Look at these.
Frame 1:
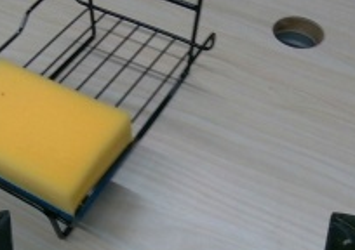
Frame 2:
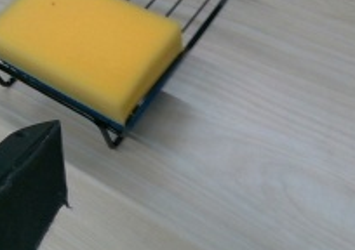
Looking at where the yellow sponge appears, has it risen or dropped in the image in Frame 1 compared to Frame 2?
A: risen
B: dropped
B
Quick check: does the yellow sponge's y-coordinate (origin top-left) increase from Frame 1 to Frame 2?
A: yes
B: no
B
